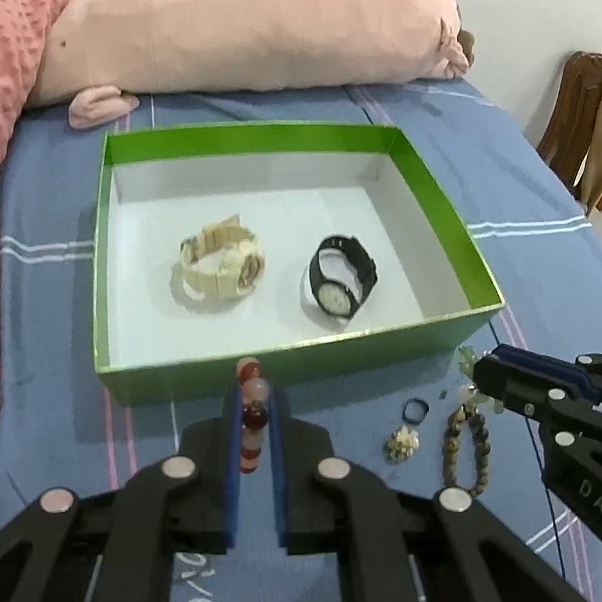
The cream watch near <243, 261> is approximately 6.2 cm in width.
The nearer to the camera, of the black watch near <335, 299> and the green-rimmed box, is the black watch.
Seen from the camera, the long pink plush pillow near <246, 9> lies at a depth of 37.3 cm.
